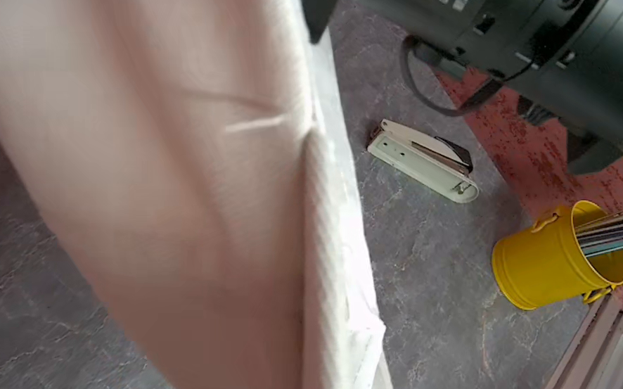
### Say which is nearer to the lens: the surface at (x=577, y=74) or the surface at (x=197, y=67).
the surface at (x=197, y=67)

### Who is nearer to the camera, the surface at (x=441, y=31) or the surface at (x=451, y=227)?
the surface at (x=441, y=31)

### Is it the case that the surface at (x=604, y=354) is closer to the camera than the surface at (x=35, y=353)?
no

### Range to the surface at (x=231, y=61)? Round it.
roughly 0.08 metres

### What's the length of the vector from the surface at (x=577, y=74) to the surface at (x=35, y=353)? Round it.
roughly 0.37 metres

